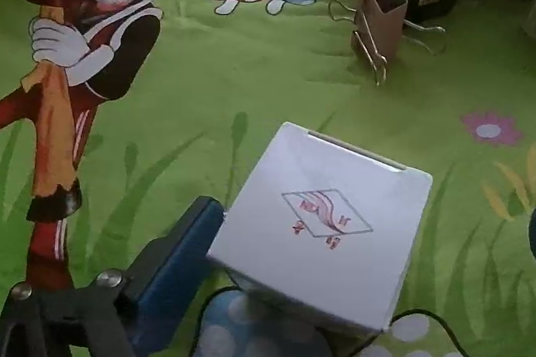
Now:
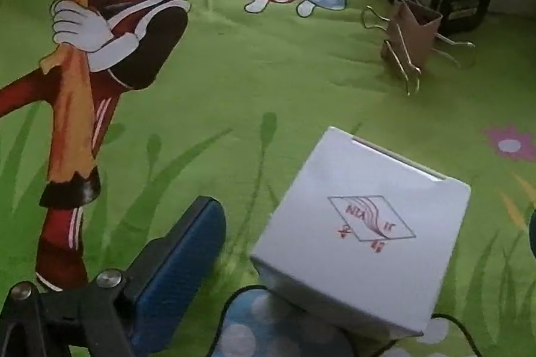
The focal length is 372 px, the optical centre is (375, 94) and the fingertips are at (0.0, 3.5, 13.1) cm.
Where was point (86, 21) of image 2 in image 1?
[63, 37]
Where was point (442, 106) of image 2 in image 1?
[417, 94]
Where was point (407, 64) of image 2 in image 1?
[374, 54]
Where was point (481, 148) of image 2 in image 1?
[458, 136]
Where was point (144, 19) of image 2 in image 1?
[119, 30]
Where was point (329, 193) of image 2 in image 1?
[283, 189]
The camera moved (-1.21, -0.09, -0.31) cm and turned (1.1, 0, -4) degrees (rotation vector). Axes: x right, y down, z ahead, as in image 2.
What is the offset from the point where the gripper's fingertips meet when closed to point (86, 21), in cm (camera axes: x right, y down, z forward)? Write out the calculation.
Match in image 1: (63, 37)
Lens distortion: too large to triangulate
Depth by eye: about 14.8 cm
Right of the camera: about -15.1 cm
Down from the camera: about -3.8 cm
From the fingertips = (right, down, depth) - fingertips = (-15.1, -3.8, 14.8) - (0.0, 3.5, 13.1) = (-15.1, -7.3, 1.7) cm
Between the fingers? no
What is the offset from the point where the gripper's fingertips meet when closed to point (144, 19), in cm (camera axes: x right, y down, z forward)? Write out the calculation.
Match in image 1: (119, 30)
Lens distortion: too large to triangulate
Depth by eye: about 16.7 cm
Right of the camera: about -12.3 cm
Down from the camera: about -4.0 cm
From the fingertips = (right, down, depth) - fingertips = (-12.3, -4.0, 16.7) - (0.0, 3.5, 13.1) = (-12.3, -7.5, 3.6) cm
Between the fingers? no
